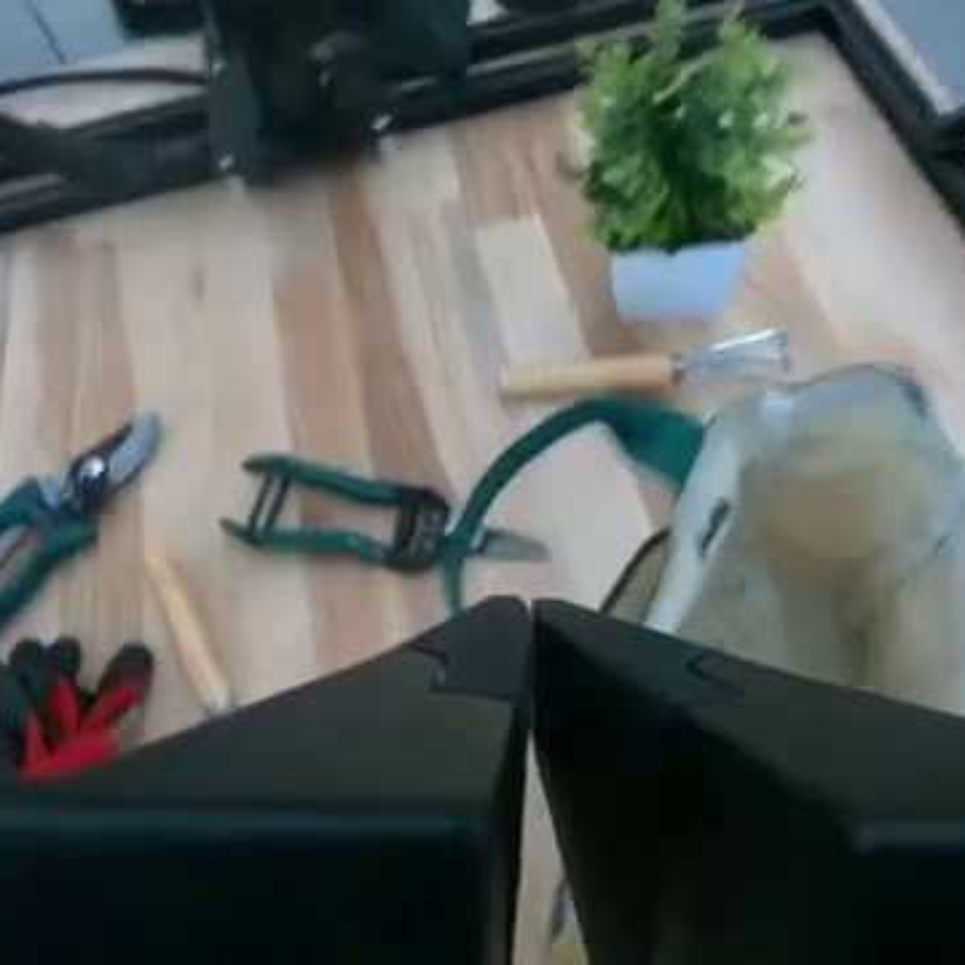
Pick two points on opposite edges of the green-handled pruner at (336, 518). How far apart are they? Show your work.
Real span: about 4.5 cm
Endpoints: (328, 554), (347, 473)
Apparent span = sqrt((347 - 328)^2 + (554 - 473)^2) = 83 px
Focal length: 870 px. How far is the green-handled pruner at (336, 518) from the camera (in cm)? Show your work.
Depth = focal length * real span / apparent span = 870 * 4.5 / 83 = 47.2 cm
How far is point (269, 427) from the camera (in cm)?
49.8
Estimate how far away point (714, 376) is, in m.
0.47
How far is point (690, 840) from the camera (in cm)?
6.4
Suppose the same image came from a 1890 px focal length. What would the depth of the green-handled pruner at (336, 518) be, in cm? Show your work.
Depth = focal length * real span / apparent span = 1890 * 4.5 / 83 = 102.5 cm
